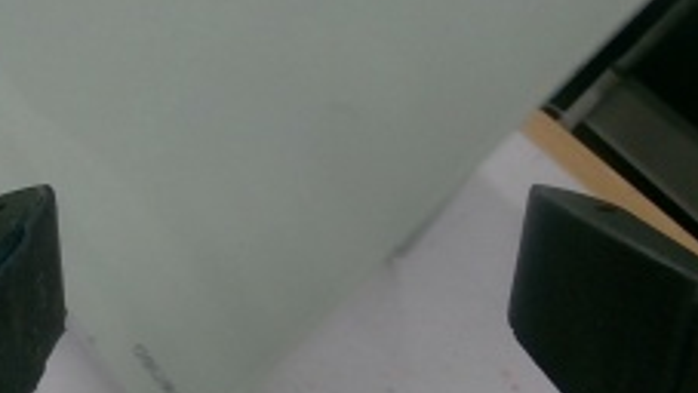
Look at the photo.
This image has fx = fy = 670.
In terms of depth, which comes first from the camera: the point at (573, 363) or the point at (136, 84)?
The point at (573, 363)
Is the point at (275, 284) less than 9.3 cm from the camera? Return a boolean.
False
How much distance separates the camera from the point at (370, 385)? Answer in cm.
24.7 cm
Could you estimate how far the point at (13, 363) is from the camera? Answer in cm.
7.3 cm
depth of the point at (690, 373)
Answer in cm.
7.6 cm
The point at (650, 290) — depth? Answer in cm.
8.1 cm
